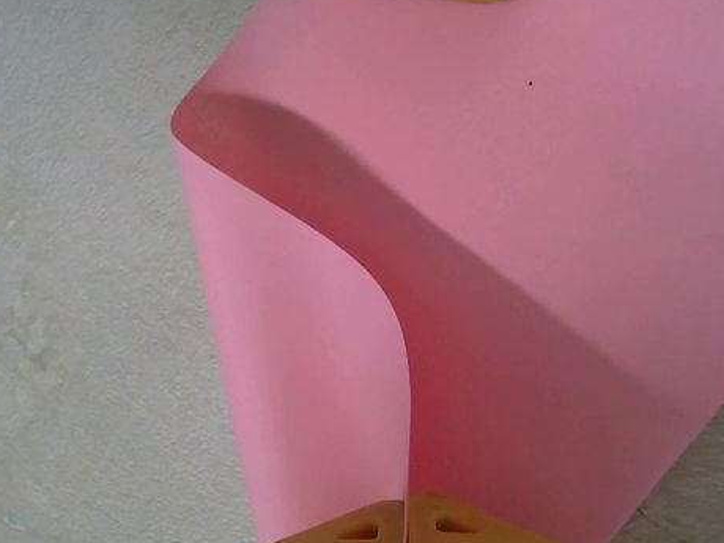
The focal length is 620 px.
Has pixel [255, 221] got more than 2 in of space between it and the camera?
yes
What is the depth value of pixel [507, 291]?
3.5 in
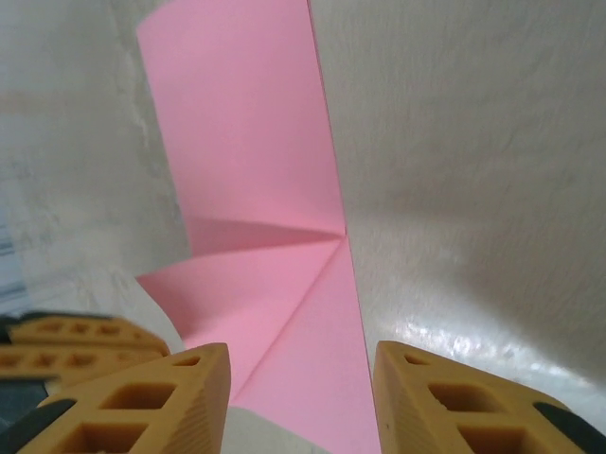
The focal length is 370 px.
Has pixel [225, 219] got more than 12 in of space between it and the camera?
no
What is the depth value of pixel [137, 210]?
9.1 in
